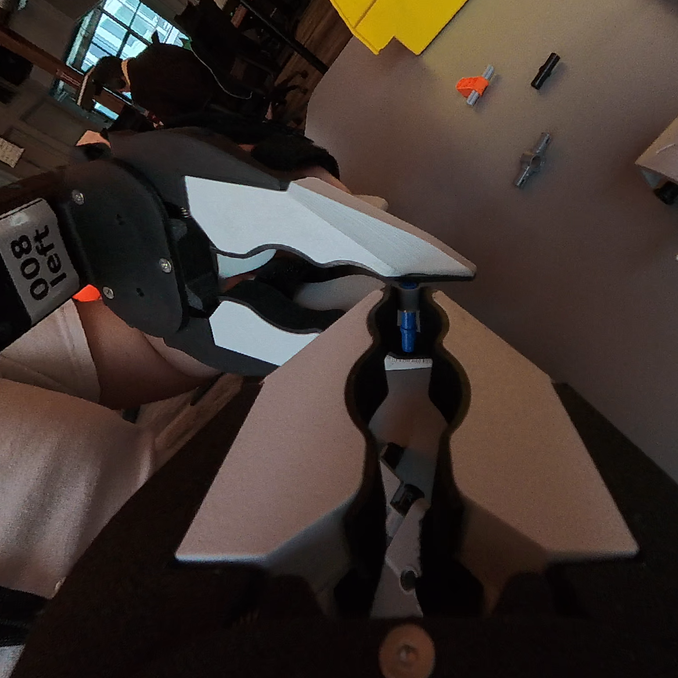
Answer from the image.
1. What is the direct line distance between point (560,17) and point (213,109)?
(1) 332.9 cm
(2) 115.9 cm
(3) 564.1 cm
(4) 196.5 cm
(1) 332.9 cm
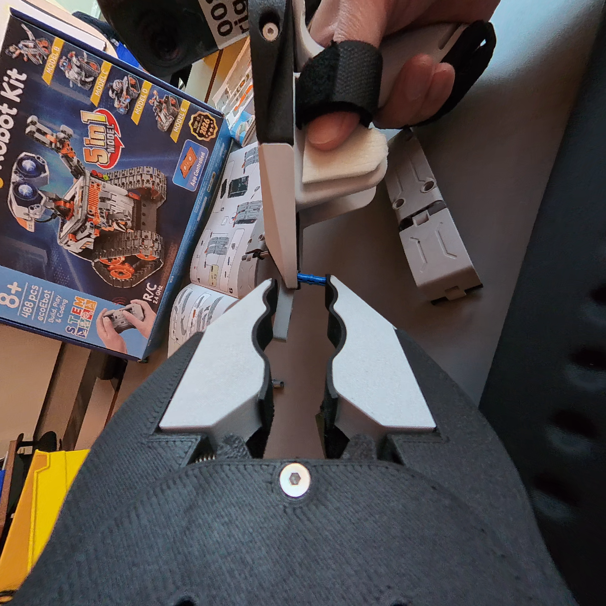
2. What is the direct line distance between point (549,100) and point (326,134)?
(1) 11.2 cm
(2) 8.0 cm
(1) 11.2 cm
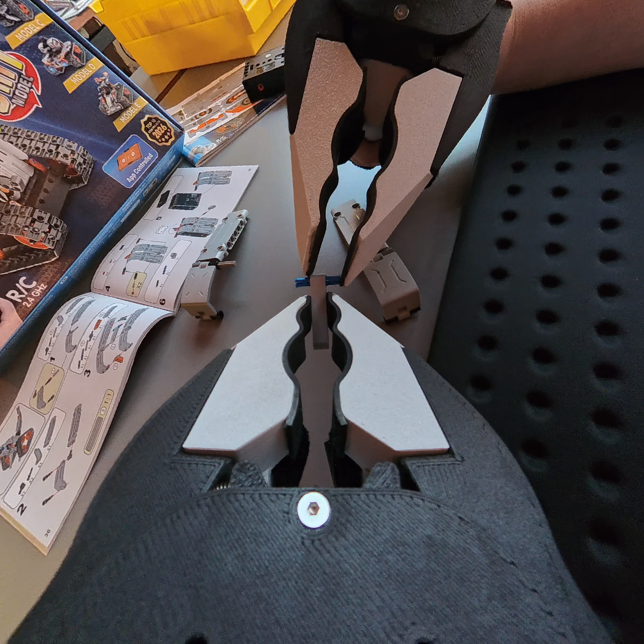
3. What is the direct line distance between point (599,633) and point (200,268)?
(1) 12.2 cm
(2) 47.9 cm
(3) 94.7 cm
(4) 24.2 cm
(4) 24.2 cm
